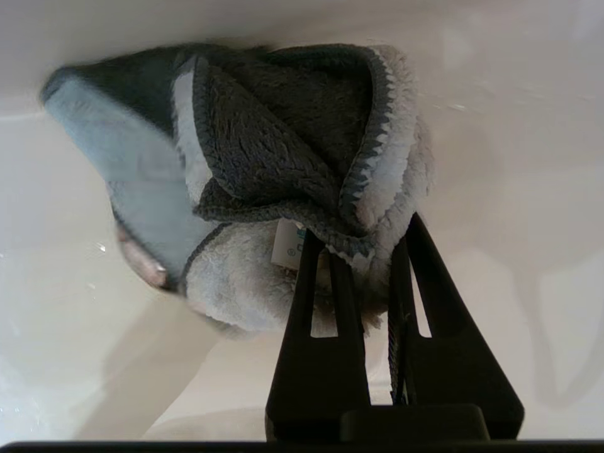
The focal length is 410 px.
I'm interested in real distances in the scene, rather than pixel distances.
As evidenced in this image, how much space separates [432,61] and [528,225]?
0.325 ft

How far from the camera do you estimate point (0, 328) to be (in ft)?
0.794

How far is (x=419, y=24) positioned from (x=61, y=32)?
6.46 inches

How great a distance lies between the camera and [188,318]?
0.236 metres

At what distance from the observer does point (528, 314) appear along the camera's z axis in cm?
22.0

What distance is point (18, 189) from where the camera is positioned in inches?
9.11

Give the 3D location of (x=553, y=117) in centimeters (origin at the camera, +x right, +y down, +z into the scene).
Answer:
(12.4, -5.4, 19.5)

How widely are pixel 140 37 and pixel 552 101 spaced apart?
0.199 m

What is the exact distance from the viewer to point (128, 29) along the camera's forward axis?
0.191 metres

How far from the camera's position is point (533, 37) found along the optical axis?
18.6 cm

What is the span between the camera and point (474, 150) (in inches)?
8.20

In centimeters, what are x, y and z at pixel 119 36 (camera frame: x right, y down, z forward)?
(-8.3, -8.7, 19.4)

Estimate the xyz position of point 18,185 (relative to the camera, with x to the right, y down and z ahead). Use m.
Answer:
(-0.153, -0.022, 0.231)

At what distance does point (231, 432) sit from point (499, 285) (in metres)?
0.177

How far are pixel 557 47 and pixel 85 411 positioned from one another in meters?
0.318

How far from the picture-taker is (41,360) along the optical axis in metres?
0.243

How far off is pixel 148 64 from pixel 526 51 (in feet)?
0.589

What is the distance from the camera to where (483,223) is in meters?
0.215
